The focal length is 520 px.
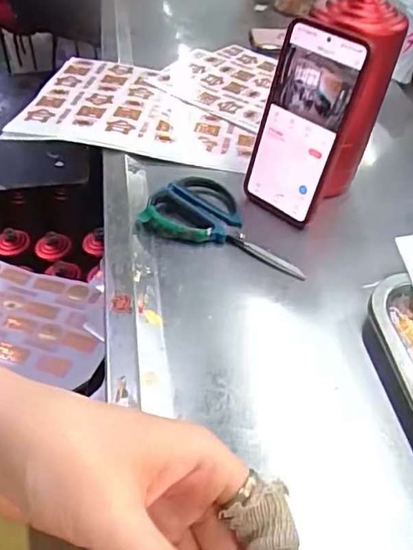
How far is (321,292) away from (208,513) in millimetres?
264

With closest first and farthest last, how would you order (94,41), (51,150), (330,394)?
(330,394), (51,150), (94,41)

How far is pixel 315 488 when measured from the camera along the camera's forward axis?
0.332 meters

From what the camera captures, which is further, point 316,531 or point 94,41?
point 94,41

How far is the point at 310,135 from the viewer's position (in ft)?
1.562

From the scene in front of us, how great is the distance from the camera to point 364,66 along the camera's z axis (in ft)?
1.415

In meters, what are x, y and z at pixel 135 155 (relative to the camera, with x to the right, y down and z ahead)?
(-0.077, -0.131, 0.571)

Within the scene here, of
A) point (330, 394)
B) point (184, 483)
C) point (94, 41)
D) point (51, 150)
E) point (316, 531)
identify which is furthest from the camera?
point (94, 41)

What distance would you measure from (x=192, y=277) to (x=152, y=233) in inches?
2.60

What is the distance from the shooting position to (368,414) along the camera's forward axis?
367 millimetres

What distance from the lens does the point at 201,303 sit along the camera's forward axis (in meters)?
0.433

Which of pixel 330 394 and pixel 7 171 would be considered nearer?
pixel 330 394

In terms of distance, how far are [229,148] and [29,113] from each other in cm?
23.6

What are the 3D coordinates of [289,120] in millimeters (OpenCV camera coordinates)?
(76, -141, 485)

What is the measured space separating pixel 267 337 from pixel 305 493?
12.0cm

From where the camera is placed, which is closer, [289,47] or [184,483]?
[184,483]

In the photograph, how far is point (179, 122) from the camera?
2.076 ft

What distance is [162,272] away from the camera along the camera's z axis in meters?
0.461

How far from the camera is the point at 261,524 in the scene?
0.208m

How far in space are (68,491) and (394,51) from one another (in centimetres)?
45.7

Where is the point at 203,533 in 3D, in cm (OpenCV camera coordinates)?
(-0.1, 11.2, 22.3)

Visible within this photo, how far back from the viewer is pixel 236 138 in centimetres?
63.2

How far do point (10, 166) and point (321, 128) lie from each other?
974 mm
